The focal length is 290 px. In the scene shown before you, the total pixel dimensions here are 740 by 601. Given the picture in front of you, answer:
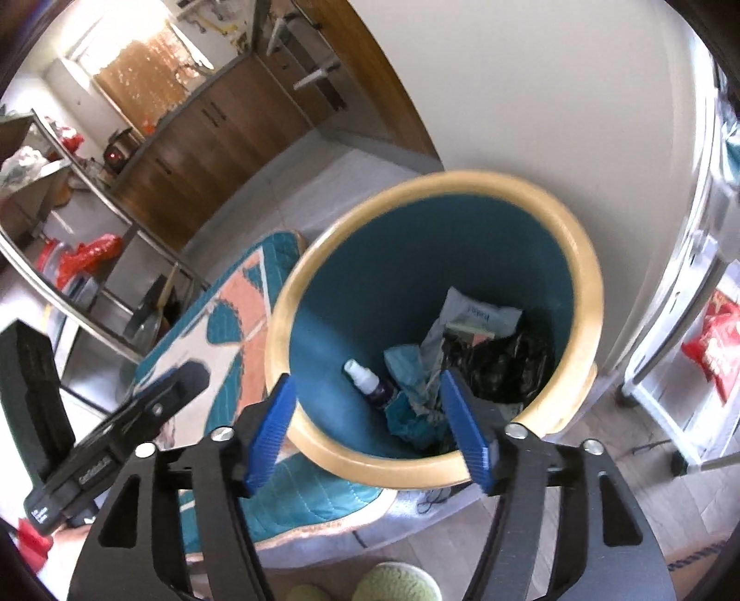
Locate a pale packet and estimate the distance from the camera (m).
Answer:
[481, 315], 0.328 m

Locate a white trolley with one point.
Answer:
(694, 370)

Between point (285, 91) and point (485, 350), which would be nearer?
point (485, 350)

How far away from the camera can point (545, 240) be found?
17.7cm

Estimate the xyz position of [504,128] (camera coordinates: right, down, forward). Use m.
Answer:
(0.116, -0.153, 0.190)

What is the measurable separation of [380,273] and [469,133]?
183 millimetres

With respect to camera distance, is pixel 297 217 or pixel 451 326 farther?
pixel 297 217

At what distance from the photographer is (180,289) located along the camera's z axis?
3.125ft

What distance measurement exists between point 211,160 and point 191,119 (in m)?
0.31

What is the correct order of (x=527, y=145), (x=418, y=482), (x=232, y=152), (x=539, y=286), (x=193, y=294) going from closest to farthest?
(x=418, y=482) < (x=527, y=145) < (x=539, y=286) < (x=193, y=294) < (x=232, y=152)

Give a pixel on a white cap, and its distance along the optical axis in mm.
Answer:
(370, 379), 297 mm

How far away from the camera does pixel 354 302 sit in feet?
1.01

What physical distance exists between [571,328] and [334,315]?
22.4cm

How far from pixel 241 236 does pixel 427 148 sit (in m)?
1.02

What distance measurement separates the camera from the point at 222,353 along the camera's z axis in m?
0.33

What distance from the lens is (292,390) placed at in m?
0.11

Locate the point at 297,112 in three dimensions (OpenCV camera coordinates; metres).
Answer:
(-0.434, -1.155, 1.374)

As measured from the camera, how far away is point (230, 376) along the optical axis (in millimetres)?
294

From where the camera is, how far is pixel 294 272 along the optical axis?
0.27 metres

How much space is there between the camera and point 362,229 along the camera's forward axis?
281mm
